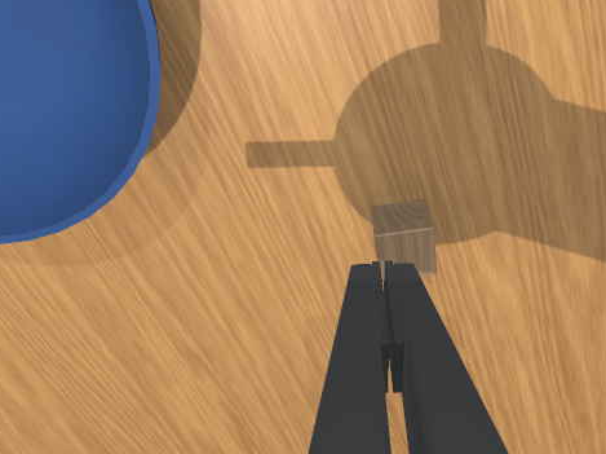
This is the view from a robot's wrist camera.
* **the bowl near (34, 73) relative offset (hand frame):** Left: 11.7 cm, up: 2.8 cm, forward: 8.8 cm.
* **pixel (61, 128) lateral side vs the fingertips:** Left.
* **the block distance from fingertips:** 7.7 cm.
